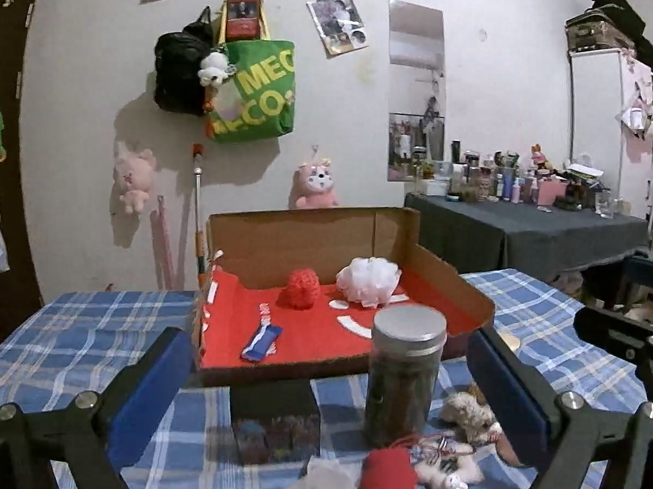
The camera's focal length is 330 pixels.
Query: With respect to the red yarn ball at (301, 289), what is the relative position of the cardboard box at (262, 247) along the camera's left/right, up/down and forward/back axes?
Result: 7.2 cm left, 6.0 cm up, 6.3 cm forward
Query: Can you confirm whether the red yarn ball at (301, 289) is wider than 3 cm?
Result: yes
